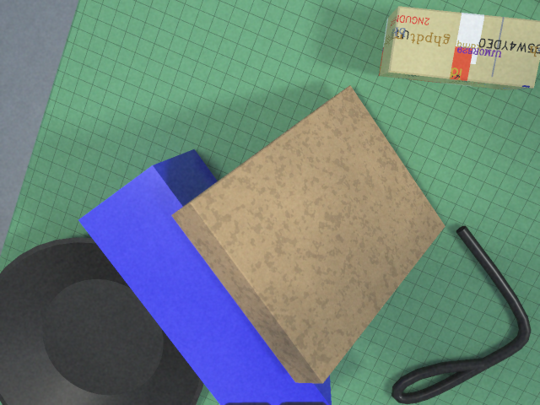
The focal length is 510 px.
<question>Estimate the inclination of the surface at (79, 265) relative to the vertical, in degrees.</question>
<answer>58</answer>
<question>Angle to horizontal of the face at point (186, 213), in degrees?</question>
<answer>44</answer>
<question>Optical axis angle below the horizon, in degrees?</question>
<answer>78</answer>
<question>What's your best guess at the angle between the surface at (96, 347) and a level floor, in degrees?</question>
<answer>0</answer>
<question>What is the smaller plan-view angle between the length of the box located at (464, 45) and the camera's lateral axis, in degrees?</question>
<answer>6</answer>
